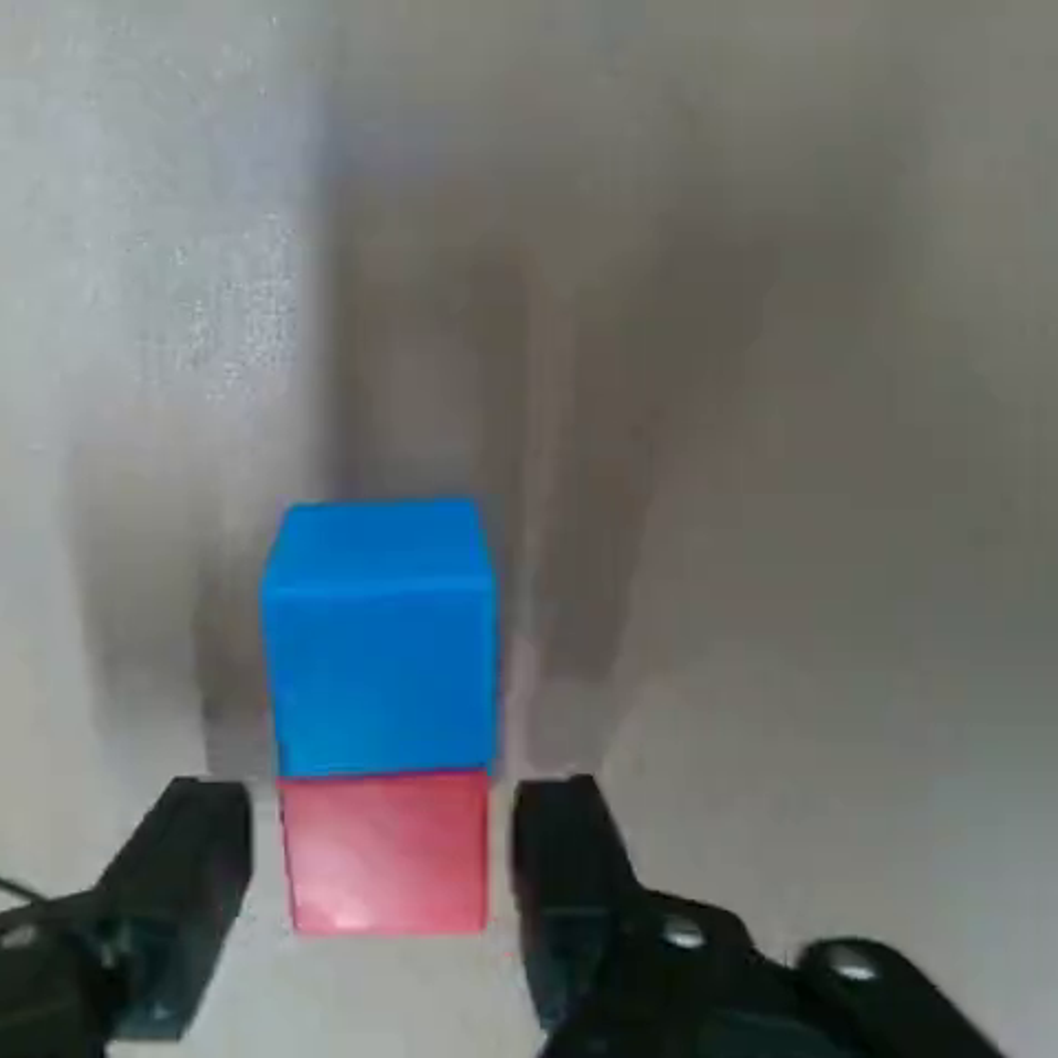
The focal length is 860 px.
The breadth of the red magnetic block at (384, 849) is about 1.3 inches.
